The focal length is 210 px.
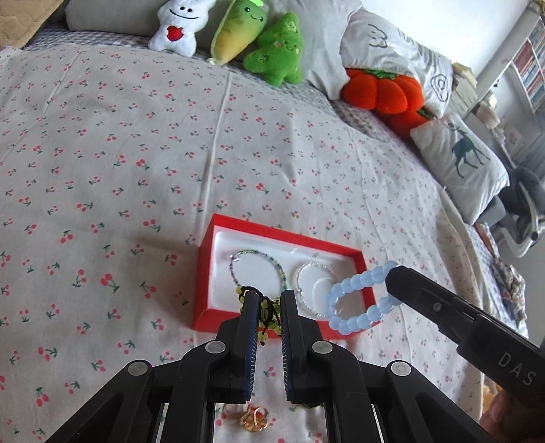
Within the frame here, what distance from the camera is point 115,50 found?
0.298 meters

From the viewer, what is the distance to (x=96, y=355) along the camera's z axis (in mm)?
145

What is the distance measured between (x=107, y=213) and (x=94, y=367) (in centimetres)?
15.0

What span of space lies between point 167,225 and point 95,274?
0.304ft

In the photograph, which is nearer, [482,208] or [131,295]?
[131,295]

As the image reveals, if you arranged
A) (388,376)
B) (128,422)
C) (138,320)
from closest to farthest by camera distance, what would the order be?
(128,422), (388,376), (138,320)

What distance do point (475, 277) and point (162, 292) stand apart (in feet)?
1.936

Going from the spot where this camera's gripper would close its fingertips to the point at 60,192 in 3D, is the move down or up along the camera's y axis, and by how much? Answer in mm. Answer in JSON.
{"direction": "up", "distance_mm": 74}

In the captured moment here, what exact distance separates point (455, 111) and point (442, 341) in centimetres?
112.7

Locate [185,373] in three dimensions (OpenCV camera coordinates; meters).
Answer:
(-0.026, 0.043, 0.062)

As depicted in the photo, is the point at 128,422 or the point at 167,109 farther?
the point at 167,109

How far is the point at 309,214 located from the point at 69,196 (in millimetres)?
303

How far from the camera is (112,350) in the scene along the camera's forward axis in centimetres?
15.4

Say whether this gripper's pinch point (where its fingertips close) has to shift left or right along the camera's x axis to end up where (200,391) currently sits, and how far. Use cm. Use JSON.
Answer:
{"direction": "left", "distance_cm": 2.0}

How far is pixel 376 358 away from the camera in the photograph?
0.263m

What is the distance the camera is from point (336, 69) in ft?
2.181

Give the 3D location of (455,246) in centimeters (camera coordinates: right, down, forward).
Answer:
(43.6, 4.1, 48.1)

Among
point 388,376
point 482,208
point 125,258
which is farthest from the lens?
point 482,208

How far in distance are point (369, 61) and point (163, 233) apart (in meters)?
0.910

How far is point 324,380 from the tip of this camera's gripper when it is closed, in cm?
6.7

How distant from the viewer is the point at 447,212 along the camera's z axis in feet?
1.812

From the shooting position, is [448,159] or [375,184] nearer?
[375,184]

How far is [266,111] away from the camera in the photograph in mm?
410

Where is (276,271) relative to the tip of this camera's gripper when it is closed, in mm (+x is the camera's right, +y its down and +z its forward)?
(4, 6, 110)

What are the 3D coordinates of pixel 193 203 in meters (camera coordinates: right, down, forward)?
(-0.090, -0.029, 0.273)

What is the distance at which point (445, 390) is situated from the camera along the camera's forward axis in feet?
0.887

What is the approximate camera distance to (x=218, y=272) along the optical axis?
210 millimetres
